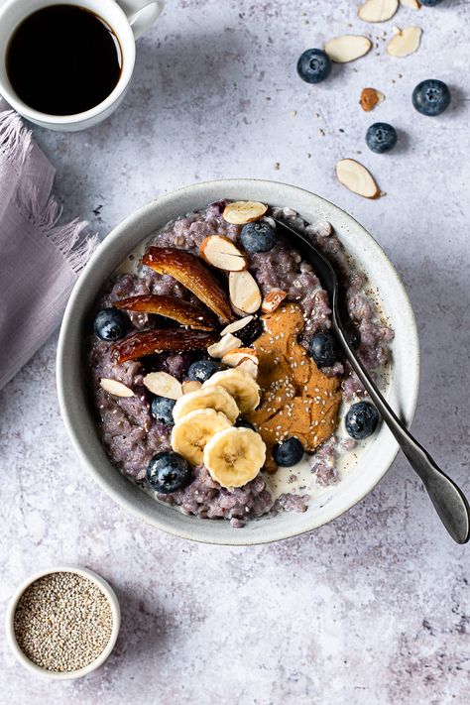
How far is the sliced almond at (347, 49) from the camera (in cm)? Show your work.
Edges: (326, 53), (370, 40)
Actual size ~ 2.3 cm
Size in pixels = sqrt((370 - 326)**2 + (53 - 40)**2) = 46 px
Focal length ~ 1310 px
Depth = focal length * actual size / size in pixels = 1310 * 2.3 / 46 = 65.5 cm
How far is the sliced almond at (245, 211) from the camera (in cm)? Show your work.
Edges: (222, 212), (266, 212)
Actual size ~ 1.9 cm
Size in pixels = 266 - 222 = 44 px
Depth = focal length * actual size / size in pixels = 1310 * 1.9 / 44 = 56.6 cm
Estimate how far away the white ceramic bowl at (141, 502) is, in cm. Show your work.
Edges: (237, 178), (237, 547)
Actual size ~ 16.4 cm
Size in pixels = 547 - 178 = 369 px
Depth = focal length * actual size / size in pixels = 1310 * 16.4 / 369 = 58.2 cm
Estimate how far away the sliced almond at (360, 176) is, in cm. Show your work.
Edges: (337, 162), (379, 197)
Actual size ~ 2.6 cm
Size in pixels = sqrt((379 - 337)**2 + (197 - 162)**2) = 55 px
Depth = focal length * actual size / size in pixels = 1310 * 2.6 / 55 = 61.9 cm
